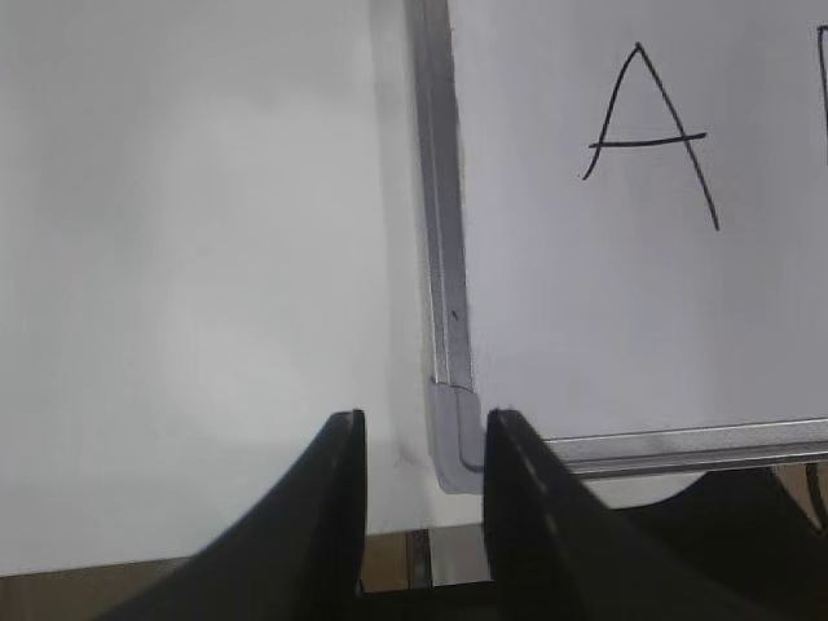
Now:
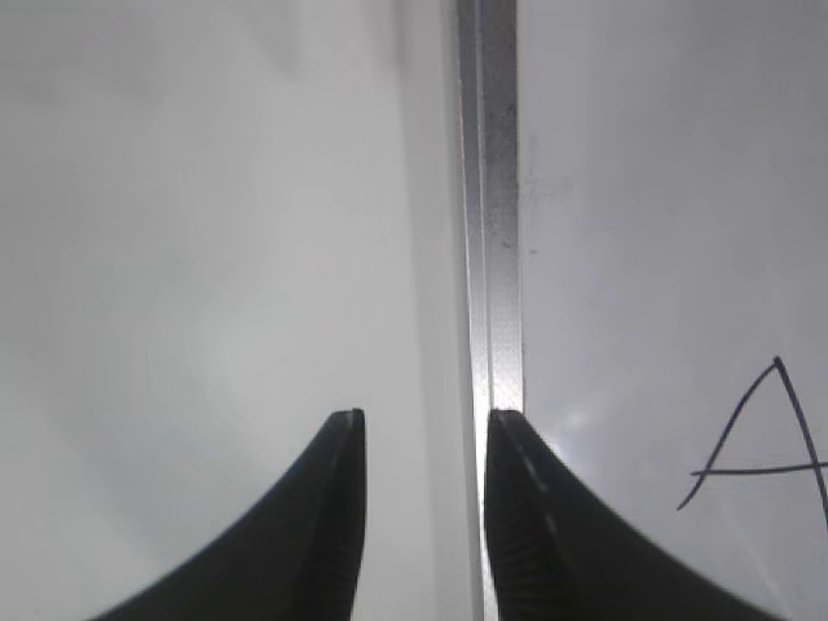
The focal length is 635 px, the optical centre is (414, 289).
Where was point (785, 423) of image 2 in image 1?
[654, 99]
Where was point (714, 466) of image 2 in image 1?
[606, 139]
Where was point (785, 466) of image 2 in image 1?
[661, 139]
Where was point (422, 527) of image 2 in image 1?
[378, 202]
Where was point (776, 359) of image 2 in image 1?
[638, 44]
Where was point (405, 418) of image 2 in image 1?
[363, 94]
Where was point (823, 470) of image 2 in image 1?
[691, 142]
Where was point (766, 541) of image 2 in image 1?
[659, 215]
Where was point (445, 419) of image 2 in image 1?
[395, 96]
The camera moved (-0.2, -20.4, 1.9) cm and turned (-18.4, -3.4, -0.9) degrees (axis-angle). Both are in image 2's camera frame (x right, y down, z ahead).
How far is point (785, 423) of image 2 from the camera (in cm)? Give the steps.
Match in image 1: (654, 99)
Lens distortion: small
Without the rotation = (654, 99) rotated by (18.4, 3.4, 0.9) degrees = (750, -161)
Parallax in y = -161 − 423 = -584 px
Pixels from centre = -161 − 289 = -450 px
Depth = (focal length × move down − pixels from centre × move ahead) ÷ parallax = (635 × (-20.4) − (-450) × 1.9) ÷ (-584) = (-12954 − (-855)) ÷ (-584) = -12099 ÷ (-584) = 20.7 cm
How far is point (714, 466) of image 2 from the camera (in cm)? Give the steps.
Match in image 1: (606, 139)
Lens distortion: small
Without the rotation = (606, 139) rotated by (18.4, 3.4, 0.9) degrees = (684, -106)
Parallax in y = -106 − 466 = -572 px
Pixels from centre = -106 − 289 = -395 px
Depth = (focal length × move down − pixels from centre × move ahead) ÷ parallax = (635 × (-20.4) − (-395) × 1.9) ÷ (-572) = (-12954 − (-750.5)) ÷ (-572) = -12203.5 ÷ (-572) = 21.3 cm
